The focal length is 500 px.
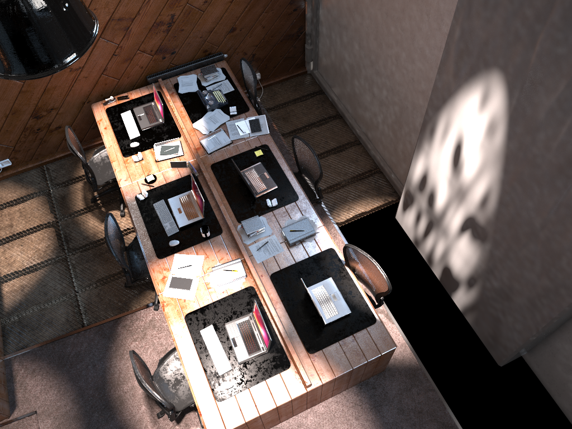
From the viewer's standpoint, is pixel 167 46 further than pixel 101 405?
Yes

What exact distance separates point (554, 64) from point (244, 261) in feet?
9.94

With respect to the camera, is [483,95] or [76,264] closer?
[483,95]

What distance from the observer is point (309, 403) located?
14.8 feet

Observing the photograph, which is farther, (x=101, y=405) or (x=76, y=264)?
(x=76, y=264)

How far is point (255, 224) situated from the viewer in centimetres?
487

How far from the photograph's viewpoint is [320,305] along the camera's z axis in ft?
14.7

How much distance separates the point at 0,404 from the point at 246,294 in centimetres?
255

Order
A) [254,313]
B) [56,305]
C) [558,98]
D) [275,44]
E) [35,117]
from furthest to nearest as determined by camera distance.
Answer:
[275,44], [35,117], [56,305], [254,313], [558,98]

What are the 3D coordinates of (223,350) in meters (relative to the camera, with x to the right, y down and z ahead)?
(-0.54, 1.17, 4.28)

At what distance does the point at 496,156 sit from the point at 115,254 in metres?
3.30

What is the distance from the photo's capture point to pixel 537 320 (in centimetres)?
391

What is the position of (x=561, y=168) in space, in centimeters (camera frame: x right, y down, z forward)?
(171, -29, 307)

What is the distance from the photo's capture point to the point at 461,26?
3426mm

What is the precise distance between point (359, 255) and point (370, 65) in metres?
2.33

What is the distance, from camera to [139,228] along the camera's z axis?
16.4 ft

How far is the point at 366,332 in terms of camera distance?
14.3 ft

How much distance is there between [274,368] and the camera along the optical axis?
420 cm

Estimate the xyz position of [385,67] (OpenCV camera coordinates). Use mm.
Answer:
(1056, -1562, 5278)

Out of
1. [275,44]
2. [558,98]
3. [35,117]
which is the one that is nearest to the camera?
[558,98]

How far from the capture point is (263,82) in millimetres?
7012

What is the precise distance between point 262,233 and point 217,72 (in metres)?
2.32

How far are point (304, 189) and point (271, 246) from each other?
0.99 meters
